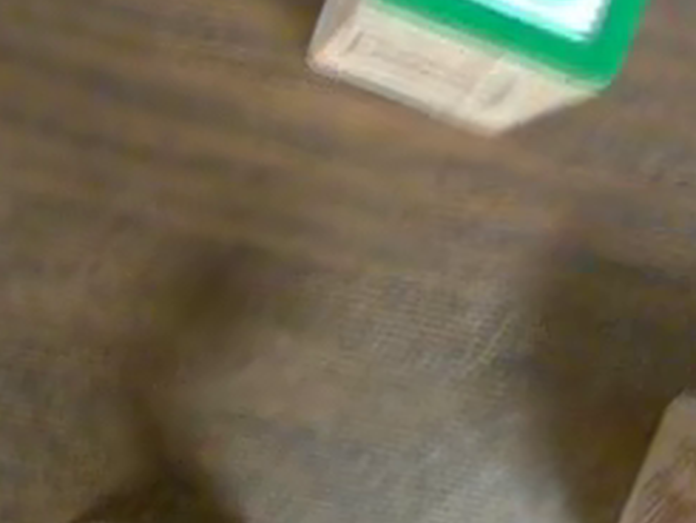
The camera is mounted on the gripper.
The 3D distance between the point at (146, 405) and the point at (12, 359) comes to 2.1 centimeters.
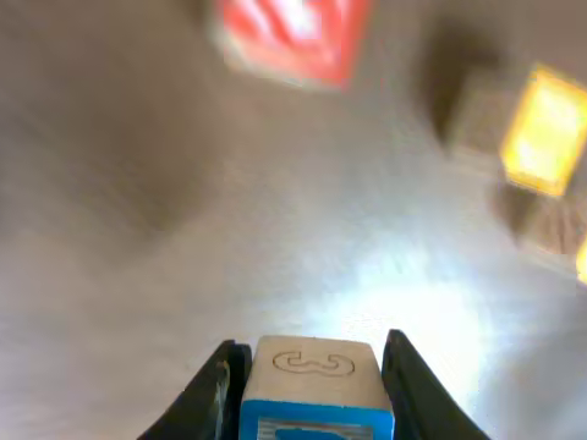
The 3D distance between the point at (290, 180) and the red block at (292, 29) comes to 5.6 centimeters.
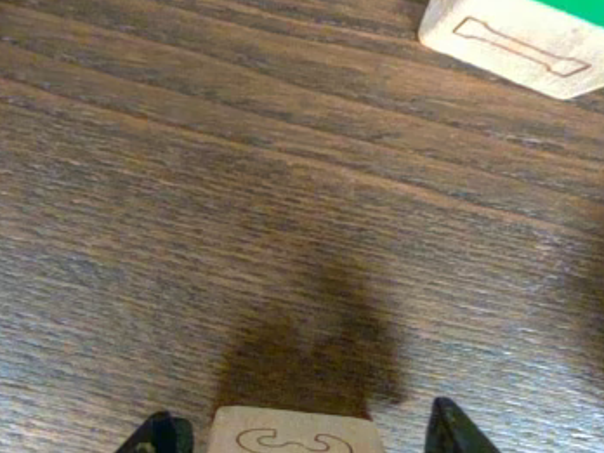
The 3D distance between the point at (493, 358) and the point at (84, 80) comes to 9.3 centimeters.
